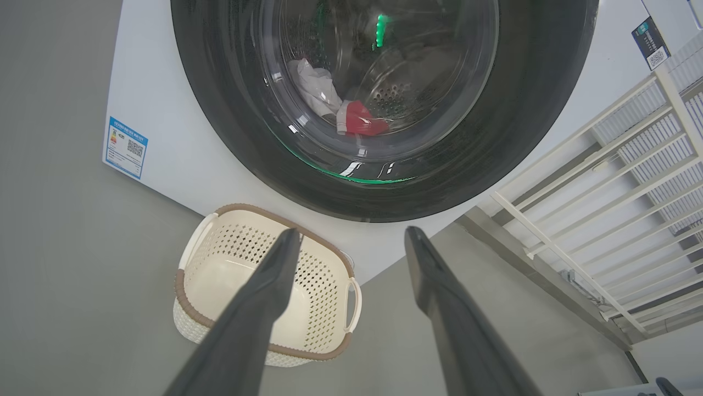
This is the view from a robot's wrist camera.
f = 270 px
### Work out how far pixel 328,177 is from the camera's viewpoint. In feet, please. Tell me briefly.
Estimated at 1.5 ft.

### Which object has the greater depth, pixel 591,274 or pixel 578,192? Tell me briefly.
Pixel 591,274 sits farther back.

### Tell me how far into the scene pixel 524,256 sits, measured from the camera. In feet, please. Tell me briefly.
Somewhere near 5.6 ft.

